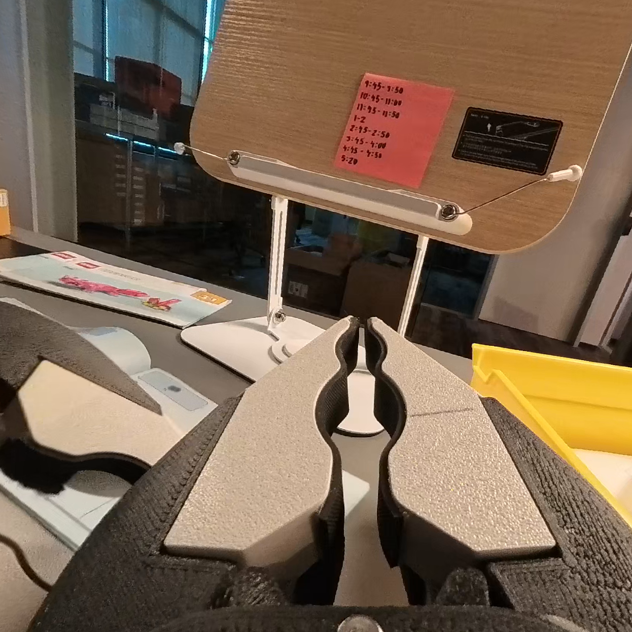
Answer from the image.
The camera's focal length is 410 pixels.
How distant is point (x=196, y=12) from point (x=617, y=220), in m? Answer in JSON.
Answer:
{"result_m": 4.89}
What's the depth to point (x=578, y=323), in m? Answer in JSON.
Answer:
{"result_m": 3.59}
Find out if point (x=89, y=96) is farther than 3 m from the camera
Answer in JSON.
Answer:
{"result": true}
I want to know how far point (x=501, y=193) is from the camera. Give it in m. Answer in JSON.
Answer:
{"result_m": 0.30}
What distance separates point (x=554, y=111) from the camera, in m? Answer in JSON.
Answer:
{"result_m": 0.29}
Tell me the distance from the viewpoint to point (x=195, y=402). Give it in m. Answer in JSON.
Answer:
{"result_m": 0.30}
